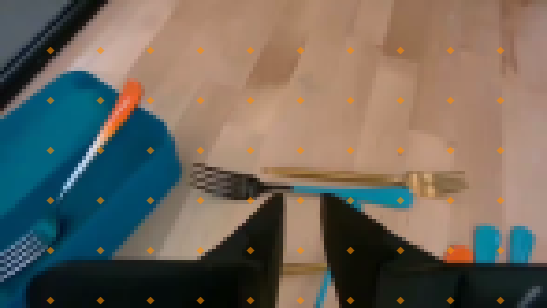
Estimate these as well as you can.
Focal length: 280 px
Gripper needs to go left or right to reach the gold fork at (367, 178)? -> right
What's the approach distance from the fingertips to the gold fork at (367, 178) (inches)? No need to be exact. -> 6 in
